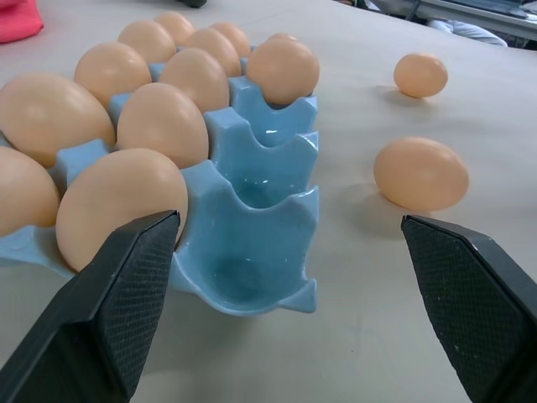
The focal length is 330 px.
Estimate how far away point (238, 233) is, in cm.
13.1
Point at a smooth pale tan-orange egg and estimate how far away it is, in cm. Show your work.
Position in the image: (420, 174)
Edge pixels: (374, 174), (467, 174)
Apparent size = 467 − 374 = 93 px
True size ≈ 4.7 cm
Depth = focal length × true size ÷ apparent size = 330 × 4.7 ÷ 93 = 16.7 cm
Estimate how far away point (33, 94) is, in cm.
12.9
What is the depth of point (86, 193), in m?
0.098
